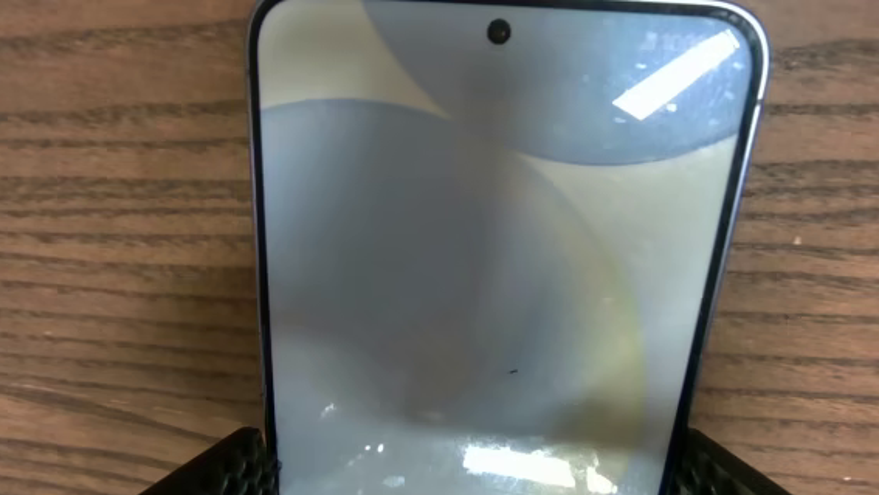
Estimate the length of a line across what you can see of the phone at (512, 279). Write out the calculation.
Real span ~ 7.7 cm
Edges: (259, 279), (718, 279)
Apparent span = 718 - 259 = 459 px
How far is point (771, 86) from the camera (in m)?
0.081
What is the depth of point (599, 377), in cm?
8.6
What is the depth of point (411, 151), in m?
0.079
